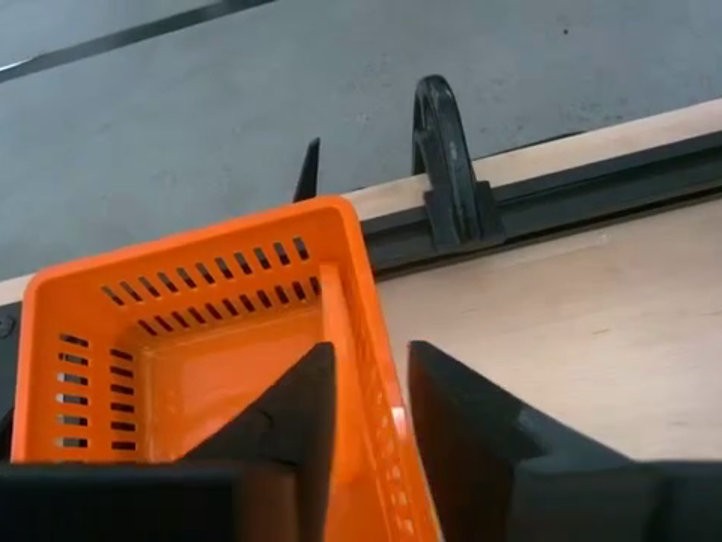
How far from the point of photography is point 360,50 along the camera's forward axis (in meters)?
1.325

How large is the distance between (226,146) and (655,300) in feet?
4.005

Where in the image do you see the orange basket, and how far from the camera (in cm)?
(193, 347), 19.6 cm

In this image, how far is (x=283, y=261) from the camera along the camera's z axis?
17.3cm

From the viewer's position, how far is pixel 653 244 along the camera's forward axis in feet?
0.648

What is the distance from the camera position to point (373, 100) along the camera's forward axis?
4.110 feet

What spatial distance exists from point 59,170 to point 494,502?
5.086 feet

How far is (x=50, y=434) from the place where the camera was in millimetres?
144

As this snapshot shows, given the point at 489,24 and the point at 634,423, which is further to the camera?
the point at 489,24

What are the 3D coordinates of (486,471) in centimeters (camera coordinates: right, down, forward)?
(1.7, 2.7, 6.7)

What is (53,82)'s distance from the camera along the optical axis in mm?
1462

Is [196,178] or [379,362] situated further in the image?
[196,178]

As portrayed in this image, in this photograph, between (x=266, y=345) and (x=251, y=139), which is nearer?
(x=266, y=345)

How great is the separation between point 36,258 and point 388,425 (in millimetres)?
1375

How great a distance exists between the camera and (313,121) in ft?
4.119

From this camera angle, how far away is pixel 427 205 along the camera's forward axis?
188 mm

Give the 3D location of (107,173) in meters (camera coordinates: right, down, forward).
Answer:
(-0.692, -0.265, 1.285)

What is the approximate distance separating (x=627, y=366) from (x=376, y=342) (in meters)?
0.104
